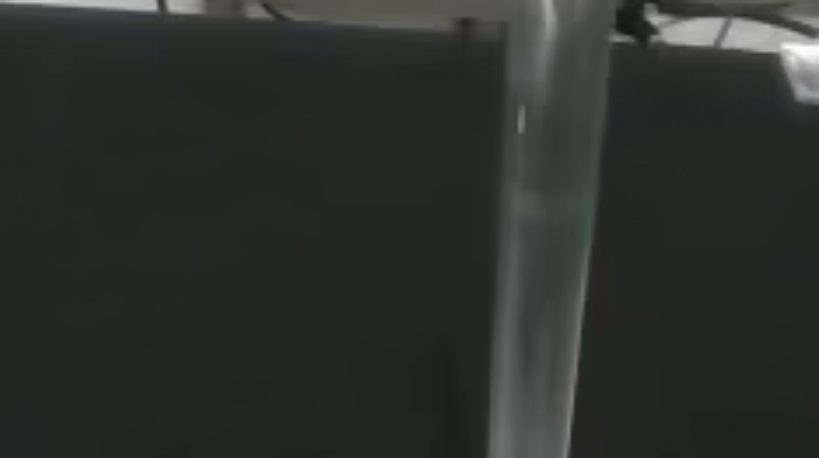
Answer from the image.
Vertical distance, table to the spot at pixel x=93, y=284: 0.0 cm
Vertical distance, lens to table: 37.0 cm
